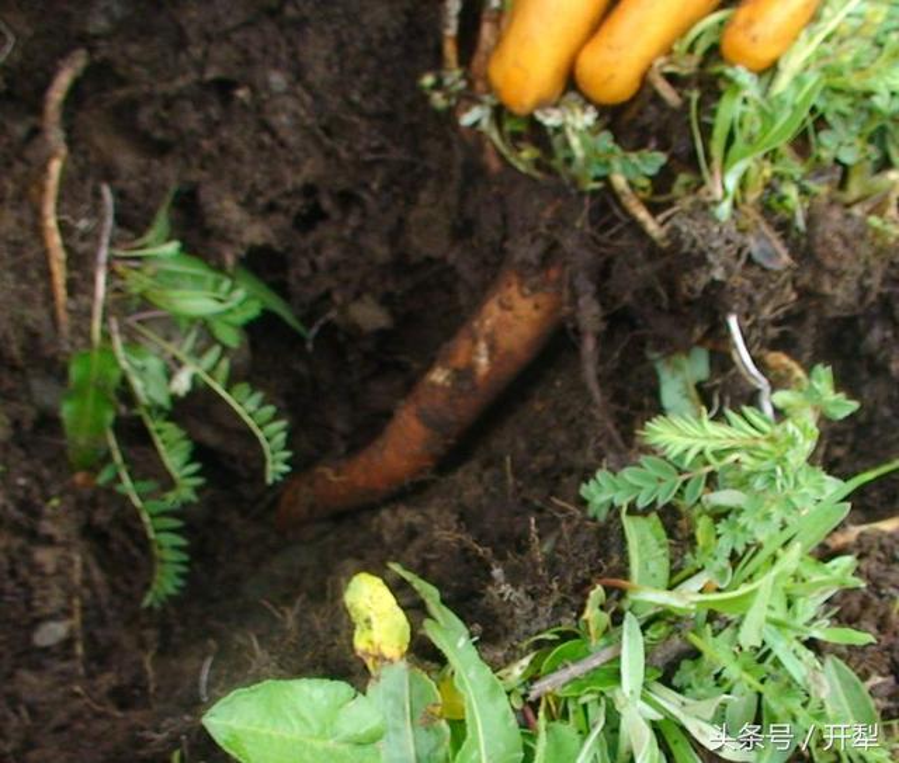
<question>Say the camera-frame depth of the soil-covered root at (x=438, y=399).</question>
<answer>46.4 centimeters</answer>
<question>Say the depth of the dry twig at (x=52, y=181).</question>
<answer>43.0 centimeters</answer>
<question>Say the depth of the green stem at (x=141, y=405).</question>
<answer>44.2 centimeters</answer>
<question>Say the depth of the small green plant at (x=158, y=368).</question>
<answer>44.2 centimeters</answer>
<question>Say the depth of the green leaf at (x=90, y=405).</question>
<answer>43.5 centimeters</answer>
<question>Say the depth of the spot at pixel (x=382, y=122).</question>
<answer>46.4 centimeters</answer>
